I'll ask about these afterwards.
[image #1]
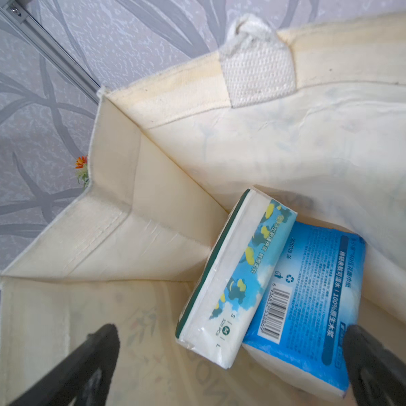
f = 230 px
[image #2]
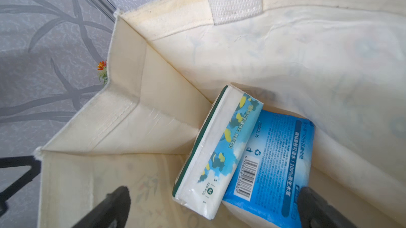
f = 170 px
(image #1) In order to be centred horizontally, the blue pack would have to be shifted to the left.
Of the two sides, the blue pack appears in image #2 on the right.
